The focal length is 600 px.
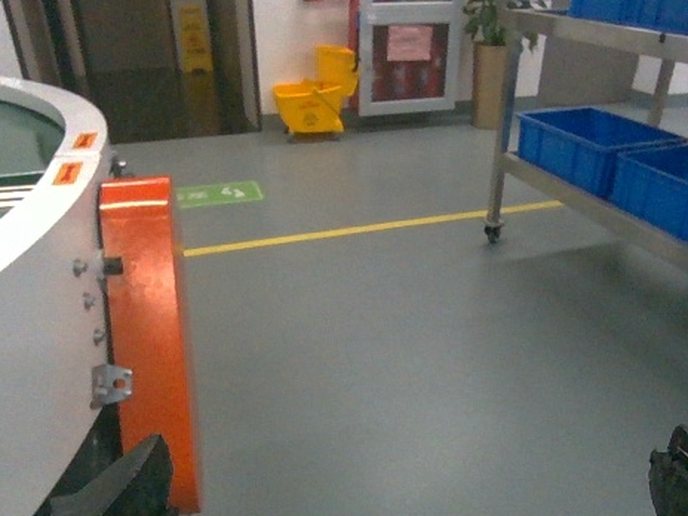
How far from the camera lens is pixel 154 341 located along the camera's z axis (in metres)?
0.753

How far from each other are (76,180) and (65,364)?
0.240 meters

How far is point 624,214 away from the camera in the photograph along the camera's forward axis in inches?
70.72

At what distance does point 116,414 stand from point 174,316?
6.03 inches

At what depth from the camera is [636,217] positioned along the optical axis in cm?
176.9

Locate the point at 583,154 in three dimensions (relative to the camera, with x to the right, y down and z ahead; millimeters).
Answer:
(781, -335, 1958)

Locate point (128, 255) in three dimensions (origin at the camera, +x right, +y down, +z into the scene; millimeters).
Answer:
(-265, -1, 753)

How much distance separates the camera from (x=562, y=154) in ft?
6.754

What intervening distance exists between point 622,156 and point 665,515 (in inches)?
74.61

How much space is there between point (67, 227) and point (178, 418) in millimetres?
267

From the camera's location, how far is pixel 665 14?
5.688 feet

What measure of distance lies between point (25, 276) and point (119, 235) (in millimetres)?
186

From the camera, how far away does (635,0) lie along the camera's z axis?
1.840m

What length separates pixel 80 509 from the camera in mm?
78

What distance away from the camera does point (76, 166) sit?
0.797 meters

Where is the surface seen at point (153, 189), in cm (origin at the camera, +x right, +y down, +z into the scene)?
(-24.3, -8.7, 78.6)

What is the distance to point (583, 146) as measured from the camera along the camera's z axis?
76.77 inches

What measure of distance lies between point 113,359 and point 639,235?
1.516m
